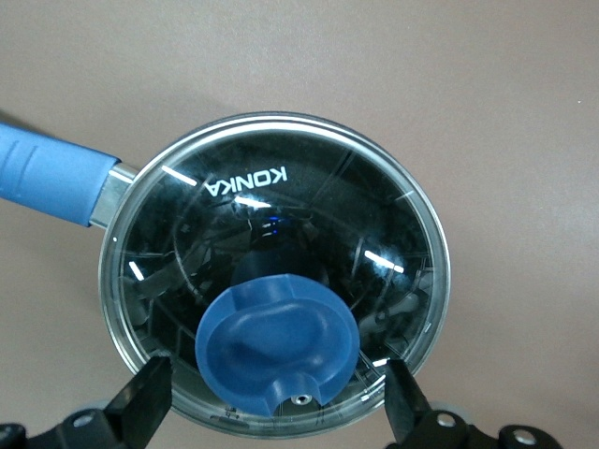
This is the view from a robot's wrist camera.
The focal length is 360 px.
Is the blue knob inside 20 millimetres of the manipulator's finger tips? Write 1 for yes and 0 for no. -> 0
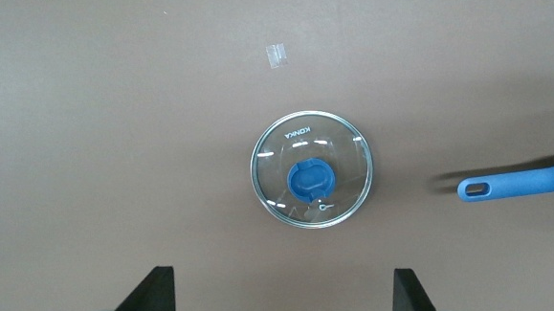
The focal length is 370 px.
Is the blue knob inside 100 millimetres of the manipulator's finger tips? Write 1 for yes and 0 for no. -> 0
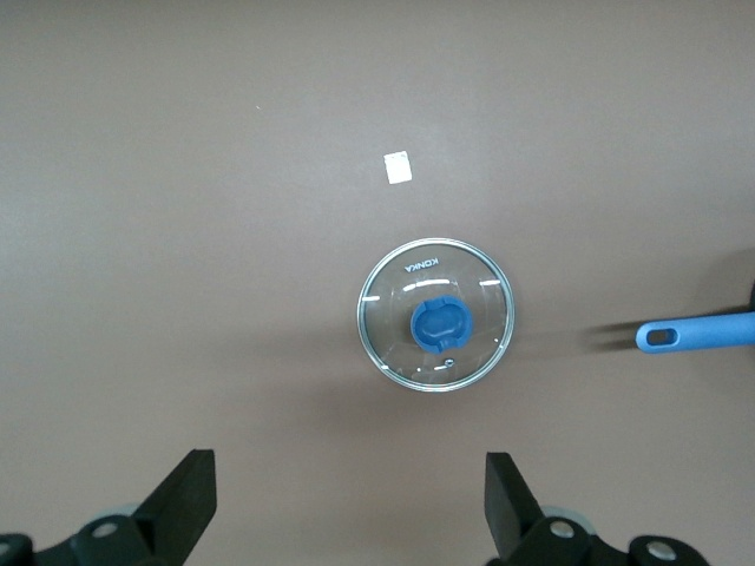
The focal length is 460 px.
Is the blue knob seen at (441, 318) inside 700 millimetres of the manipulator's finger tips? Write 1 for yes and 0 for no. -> 1
